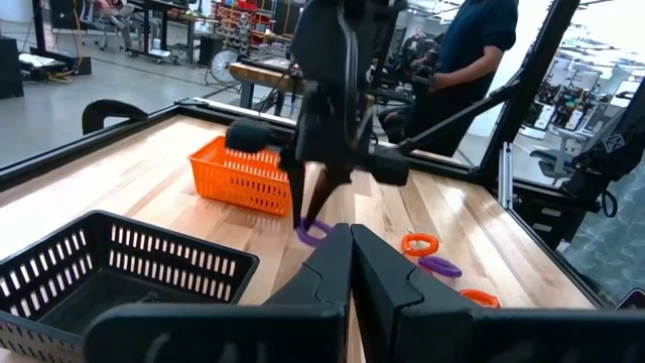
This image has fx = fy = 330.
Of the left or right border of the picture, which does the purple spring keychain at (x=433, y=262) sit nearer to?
right
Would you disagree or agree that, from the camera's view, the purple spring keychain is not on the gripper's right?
disagree
